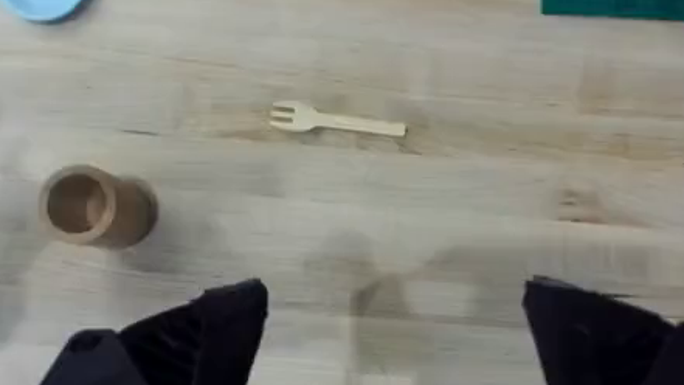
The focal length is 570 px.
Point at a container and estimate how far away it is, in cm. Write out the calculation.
Location: (95, 205)
Endpoints: (90, 246), (105, 171)
Size in pixels = √((105 − 90)² + (246 − 171)²) = 76 px
Real size ≈ 5.5 cm
Depth = focal length × real size / size in pixels = 570 × 5.5 / 76 = 41.2 cm
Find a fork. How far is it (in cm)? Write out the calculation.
Location: (335, 123)
Endpoints: (269, 115), (405, 123)
Size in pixels = √((405 − 269)² + (123 − 115)²) = 136 px
Real size ≈ 11.4 cm
Depth = focal length × real size / size in pixels = 570 × 11.4 / 136 = 47.8 cm
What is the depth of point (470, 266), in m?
0.47
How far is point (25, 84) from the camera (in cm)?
47.5
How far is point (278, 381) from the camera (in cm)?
46.4
